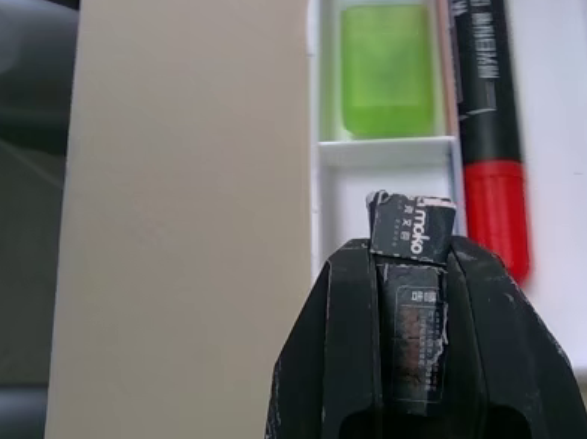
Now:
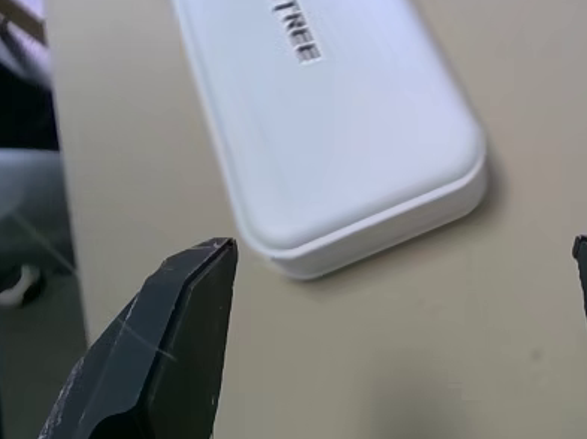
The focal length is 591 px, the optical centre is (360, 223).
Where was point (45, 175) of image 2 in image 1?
[52, 35]
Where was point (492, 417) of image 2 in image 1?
out of view
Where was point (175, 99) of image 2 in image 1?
[250, 53]
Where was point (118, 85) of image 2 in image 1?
[177, 4]
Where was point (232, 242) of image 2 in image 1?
on the gripper
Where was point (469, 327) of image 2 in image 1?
out of view
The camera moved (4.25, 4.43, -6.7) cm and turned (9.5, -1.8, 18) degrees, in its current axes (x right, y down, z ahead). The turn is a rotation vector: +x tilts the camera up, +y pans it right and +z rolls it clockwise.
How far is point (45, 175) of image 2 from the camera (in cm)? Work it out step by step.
In image 1: (52, 35)
Lens distortion: small
With the camera's turn undone = (52, 35) rotated by (-9.5, 1.8, -18) degrees = (56, 235)
Parallax in y = 235 − 175 = 60 px
Pixels from centre = 235 − 223 = 12 px
Depth = (focal length × move down − pixels from centre × move ahead) / parallax = (591 × 4.43 − 12 × (-6.7)) / 60 = (2618.13 − (-80.4)) / 60 = 2698.53 / 60 = 45.0 cm
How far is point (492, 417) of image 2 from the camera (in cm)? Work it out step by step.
In image 1: out of view, so can't triangulate
Estimated depth ≈ 18.0 cm
